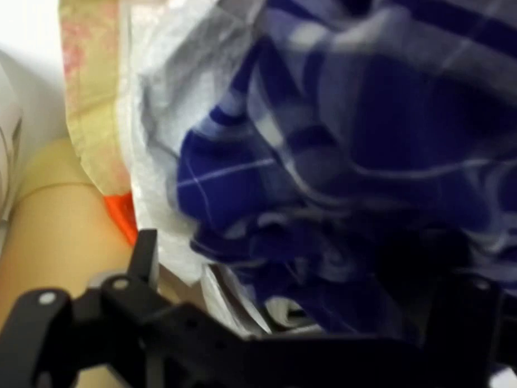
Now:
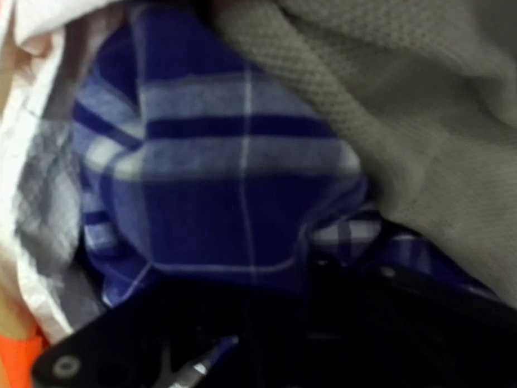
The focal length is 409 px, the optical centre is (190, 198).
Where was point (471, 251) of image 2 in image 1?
out of view
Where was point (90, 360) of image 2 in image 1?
on the gripper
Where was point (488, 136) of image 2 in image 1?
out of view
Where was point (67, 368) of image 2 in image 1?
on the gripper
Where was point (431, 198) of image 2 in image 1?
out of view
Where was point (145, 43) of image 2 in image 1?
out of view
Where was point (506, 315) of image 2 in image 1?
on the gripper
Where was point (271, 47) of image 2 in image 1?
out of view
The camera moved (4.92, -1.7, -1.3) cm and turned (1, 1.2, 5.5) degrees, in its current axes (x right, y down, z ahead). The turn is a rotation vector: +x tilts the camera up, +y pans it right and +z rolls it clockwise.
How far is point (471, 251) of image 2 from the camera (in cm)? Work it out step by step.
Match in image 1: out of view, so can't triangulate
Estimated depth ≈ 15.9 cm
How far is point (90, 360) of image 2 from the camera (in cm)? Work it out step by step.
Match in image 1: it moves with the camera, so can't triangulate
Estimated depth ≈ 8.6 cm
